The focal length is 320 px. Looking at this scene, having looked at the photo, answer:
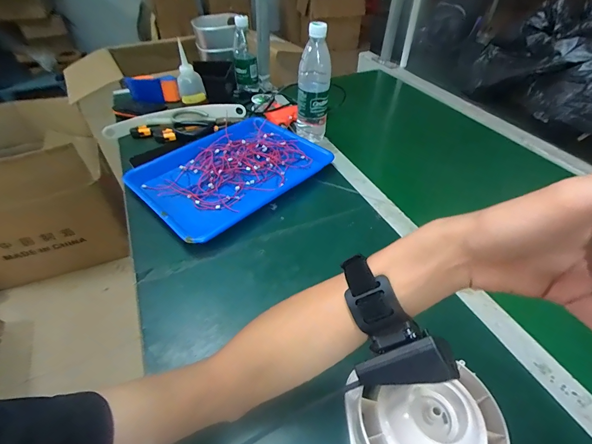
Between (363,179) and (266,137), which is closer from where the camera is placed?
(363,179)

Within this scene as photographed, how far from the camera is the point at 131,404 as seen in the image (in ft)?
0.755

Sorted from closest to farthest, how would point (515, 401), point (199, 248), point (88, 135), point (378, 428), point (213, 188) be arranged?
point (378, 428) < point (515, 401) < point (199, 248) < point (213, 188) < point (88, 135)

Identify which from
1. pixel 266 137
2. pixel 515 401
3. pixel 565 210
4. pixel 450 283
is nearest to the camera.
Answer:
pixel 565 210

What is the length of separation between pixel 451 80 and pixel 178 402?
3.389 ft

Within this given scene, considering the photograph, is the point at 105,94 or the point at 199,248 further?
the point at 105,94

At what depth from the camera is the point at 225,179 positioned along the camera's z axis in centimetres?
59.7

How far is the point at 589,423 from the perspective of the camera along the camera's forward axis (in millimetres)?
323

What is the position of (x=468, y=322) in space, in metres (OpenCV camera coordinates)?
(0.223, 0.130, 0.410)

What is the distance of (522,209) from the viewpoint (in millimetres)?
174

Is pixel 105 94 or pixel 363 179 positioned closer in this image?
pixel 363 179

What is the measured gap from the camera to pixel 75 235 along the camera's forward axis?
1.239 metres

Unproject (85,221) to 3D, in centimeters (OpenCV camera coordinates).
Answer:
(-84.9, -0.3, 128.0)

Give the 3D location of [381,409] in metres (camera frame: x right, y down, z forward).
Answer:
(0.079, 0.172, 0.291)

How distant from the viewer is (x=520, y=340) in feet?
1.276

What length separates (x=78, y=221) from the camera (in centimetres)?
126.2

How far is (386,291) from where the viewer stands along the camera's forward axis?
0.230m

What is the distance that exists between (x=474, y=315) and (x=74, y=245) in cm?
143.6

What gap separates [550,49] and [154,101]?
3.081 feet

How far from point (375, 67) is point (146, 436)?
1165 millimetres

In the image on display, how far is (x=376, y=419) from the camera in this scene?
0.291 meters

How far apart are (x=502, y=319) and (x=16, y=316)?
1628 mm

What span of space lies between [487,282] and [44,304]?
159.4 centimetres
